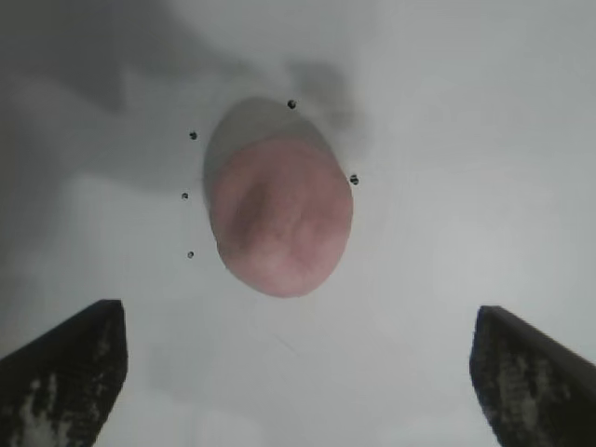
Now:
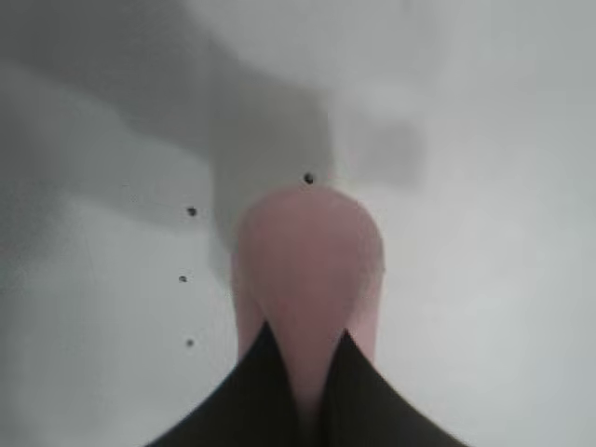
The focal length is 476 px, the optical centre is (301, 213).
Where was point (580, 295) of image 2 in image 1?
[515, 203]
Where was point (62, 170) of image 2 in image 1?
[89, 110]
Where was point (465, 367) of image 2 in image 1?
[424, 269]
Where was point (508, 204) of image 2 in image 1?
[453, 126]
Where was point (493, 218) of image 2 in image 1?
[441, 139]
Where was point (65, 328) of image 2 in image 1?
[91, 247]
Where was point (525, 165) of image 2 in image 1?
[464, 93]
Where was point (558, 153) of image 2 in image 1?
[490, 82]
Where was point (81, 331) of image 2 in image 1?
[104, 249]
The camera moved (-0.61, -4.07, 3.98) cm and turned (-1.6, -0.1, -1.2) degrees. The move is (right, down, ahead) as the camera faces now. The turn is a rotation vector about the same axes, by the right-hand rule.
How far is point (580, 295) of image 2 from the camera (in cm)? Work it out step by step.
Match in image 1: (515, 203)
Lens distortion: small
With the camera's turn undone = (515, 203) rotated by (1.6, 0.1, 1.2) degrees = (516, 194)
Disparity in y = 194 - 295 = -101 px
Pixels from centre = 194 - 213 = -19 px
Depth = (focal length · move down - pixels from centre · move ahead) / disparity = (476 · (-4.07) - (-19) · 3.98) / (-101) = (-1937.32 - (-75.62)) / (-101) = -1861.7 / (-101) = 18.4 cm
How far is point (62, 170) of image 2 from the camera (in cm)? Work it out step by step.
Match in image 1: (89, 110)
Lens distortion: small
With the camera's turn undone = (89, 110) rotated by (1.6, 0.1, 1.2) degrees = (91, 92)
Disparity in y = 92 - 170 = -78 px
Pixels from centre = 92 - 213 = -121 px
Depth = (focal length · move down - pixels from centre · move ahead) / disparity = (476 · (-4.07) - (-121) · 3.98) / (-78) = (-1937.32 - (-481.58)) / (-78) = -1455.74 / (-78) = 18.7 cm
